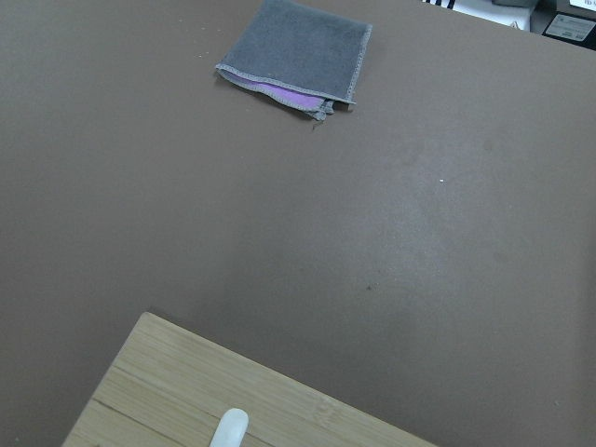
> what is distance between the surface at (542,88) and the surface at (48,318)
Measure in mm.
492 mm
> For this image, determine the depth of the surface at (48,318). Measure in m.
0.318 m
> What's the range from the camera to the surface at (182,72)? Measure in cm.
42.7 cm
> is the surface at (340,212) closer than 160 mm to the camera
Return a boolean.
False
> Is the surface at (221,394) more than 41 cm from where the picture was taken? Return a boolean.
False
